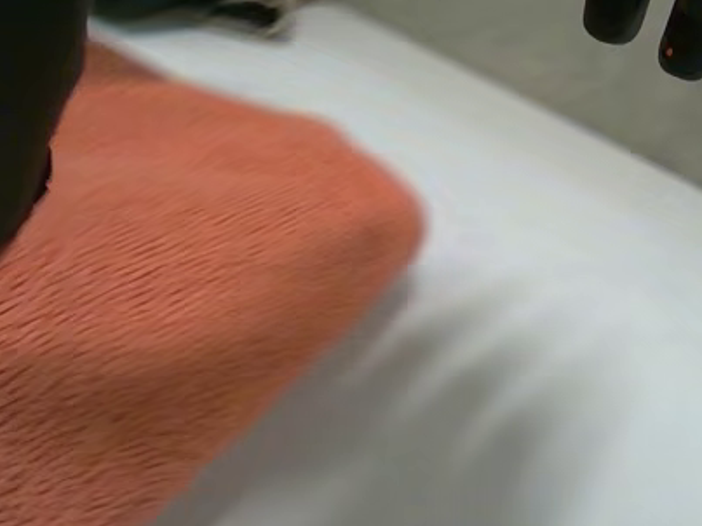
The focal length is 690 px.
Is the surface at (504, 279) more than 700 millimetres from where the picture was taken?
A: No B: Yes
A: No
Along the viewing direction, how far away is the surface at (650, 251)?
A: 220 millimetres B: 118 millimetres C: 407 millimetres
C: 407 millimetres
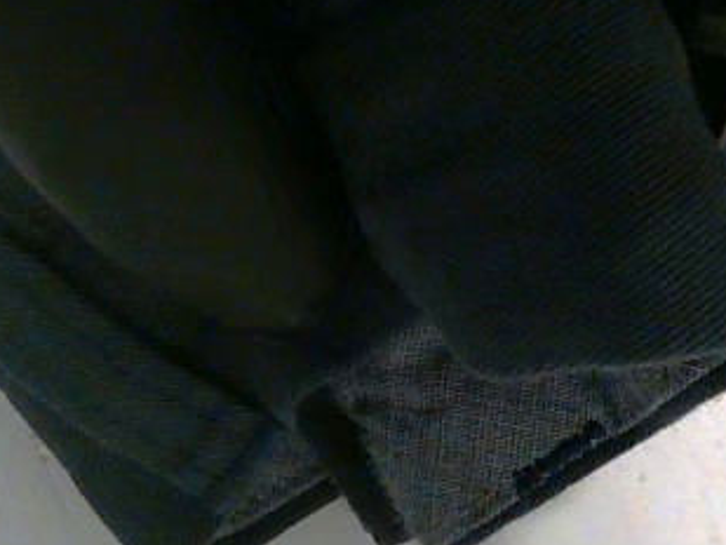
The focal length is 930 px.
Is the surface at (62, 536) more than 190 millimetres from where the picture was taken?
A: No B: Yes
A: No
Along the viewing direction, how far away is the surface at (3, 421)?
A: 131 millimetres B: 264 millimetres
A: 131 millimetres
